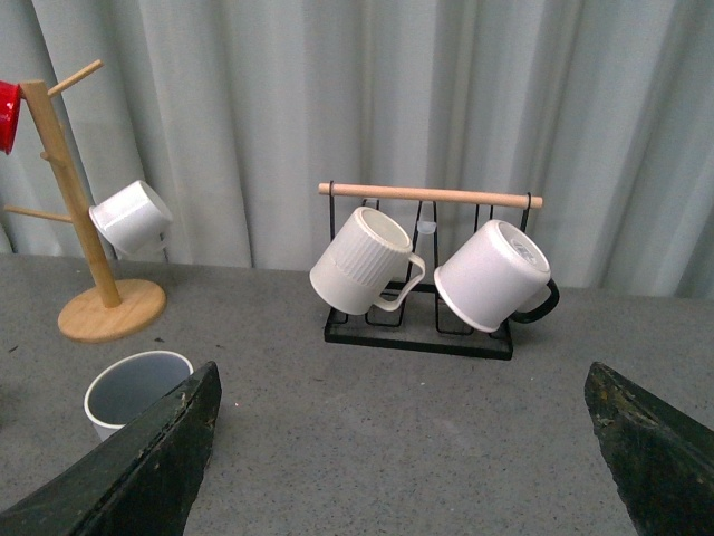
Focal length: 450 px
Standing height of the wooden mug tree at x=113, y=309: 284 mm.
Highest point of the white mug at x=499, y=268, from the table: 161 mm.
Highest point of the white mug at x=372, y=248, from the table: 161 mm.
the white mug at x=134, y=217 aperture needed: 80 mm.
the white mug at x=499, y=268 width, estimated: 109 mm.
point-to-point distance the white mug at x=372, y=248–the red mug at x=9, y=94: 374 mm.
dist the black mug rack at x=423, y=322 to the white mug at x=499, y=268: 167 mm.
